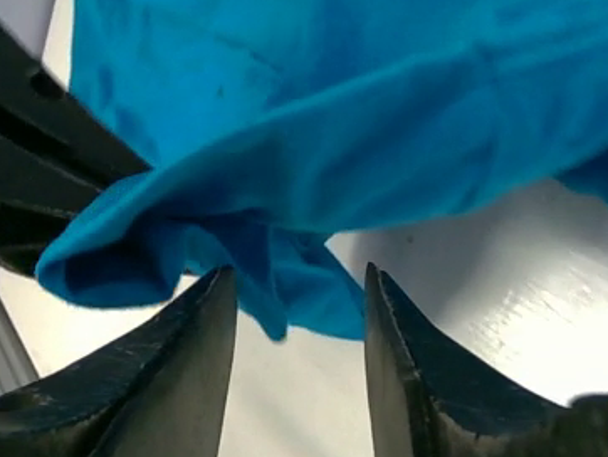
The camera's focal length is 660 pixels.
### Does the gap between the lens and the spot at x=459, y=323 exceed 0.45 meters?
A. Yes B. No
B. No

